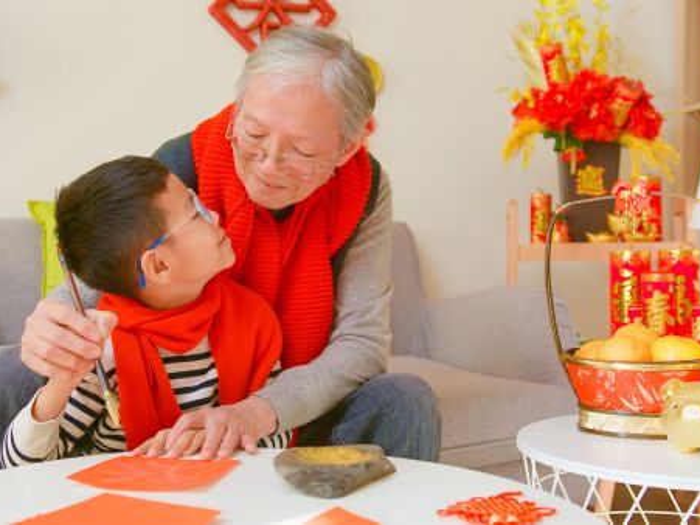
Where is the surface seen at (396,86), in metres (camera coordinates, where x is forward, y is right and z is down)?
(2.99, 0.16, -0.61)

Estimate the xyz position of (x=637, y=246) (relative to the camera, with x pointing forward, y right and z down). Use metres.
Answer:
(2.76, 0.90, -0.05)

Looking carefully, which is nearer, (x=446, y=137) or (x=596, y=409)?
(x=596, y=409)

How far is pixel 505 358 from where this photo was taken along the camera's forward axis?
227 cm

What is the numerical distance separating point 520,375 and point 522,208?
42.6 inches

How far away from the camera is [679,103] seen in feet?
10.9

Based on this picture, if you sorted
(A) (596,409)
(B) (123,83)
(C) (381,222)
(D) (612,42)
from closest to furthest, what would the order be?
1. (A) (596,409)
2. (C) (381,222)
3. (B) (123,83)
4. (D) (612,42)

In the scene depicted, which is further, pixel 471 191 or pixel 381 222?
pixel 471 191

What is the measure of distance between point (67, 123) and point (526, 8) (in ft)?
5.46

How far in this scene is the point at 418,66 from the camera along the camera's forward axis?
302 centimetres

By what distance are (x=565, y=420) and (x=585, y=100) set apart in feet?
4.61

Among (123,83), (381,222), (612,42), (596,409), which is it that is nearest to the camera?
(596,409)

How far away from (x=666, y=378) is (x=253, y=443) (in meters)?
0.57

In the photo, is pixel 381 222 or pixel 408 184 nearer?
pixel 381 222

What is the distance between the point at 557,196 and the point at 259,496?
8.32 ft

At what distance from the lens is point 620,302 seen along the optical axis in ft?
5.54

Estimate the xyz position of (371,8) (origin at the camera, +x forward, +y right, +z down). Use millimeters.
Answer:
(2961, 74, -865)

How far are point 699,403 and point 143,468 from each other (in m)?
0.69

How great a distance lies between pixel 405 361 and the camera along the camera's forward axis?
2.50 metres

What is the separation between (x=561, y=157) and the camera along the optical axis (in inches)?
106

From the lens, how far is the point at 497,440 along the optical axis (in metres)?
1.90

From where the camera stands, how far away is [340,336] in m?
1.48

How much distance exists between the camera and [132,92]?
8.76ft
